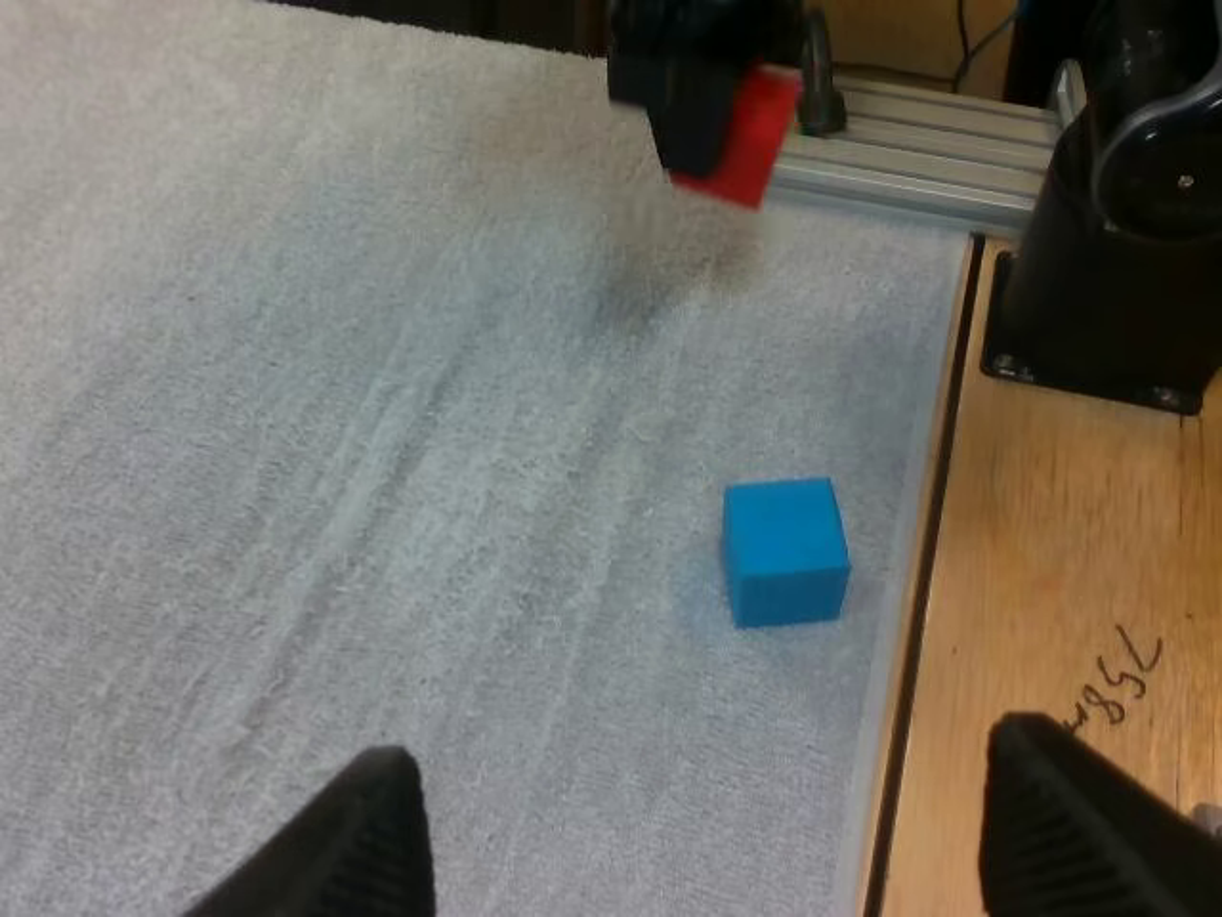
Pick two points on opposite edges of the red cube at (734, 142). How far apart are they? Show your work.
Real size ≈ 5.5 cm
Endpoints: (715, 195), (763, 66)
Apparent size = √((763 − 715)² + (195 − 66)²) = 138 px
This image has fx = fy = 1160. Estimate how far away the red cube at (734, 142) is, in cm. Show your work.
Distance from the camera = focal length × real size / apparent size = 1160 × 5.5 / 138 = 46.2 cm
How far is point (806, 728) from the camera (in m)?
0.434
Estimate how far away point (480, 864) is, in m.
0.407
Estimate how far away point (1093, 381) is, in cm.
50.5
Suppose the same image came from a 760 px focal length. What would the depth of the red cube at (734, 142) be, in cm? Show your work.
Distance from the camera = focal length × real size / apparent size = 760 × 5.5 / 138 = 30.3 cm
